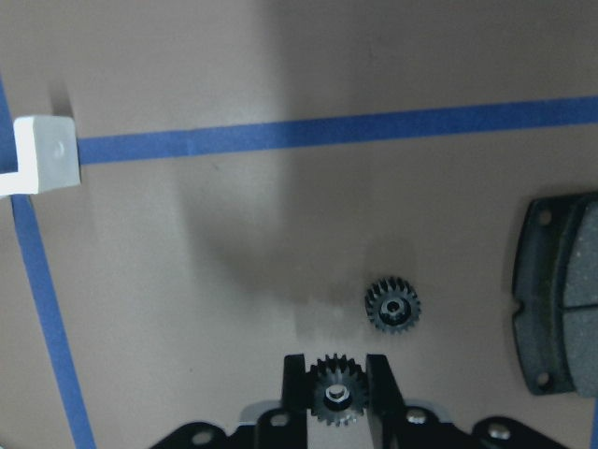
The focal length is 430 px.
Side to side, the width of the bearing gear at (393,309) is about 21 millimeters.
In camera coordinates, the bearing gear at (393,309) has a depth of 178 millimeters.
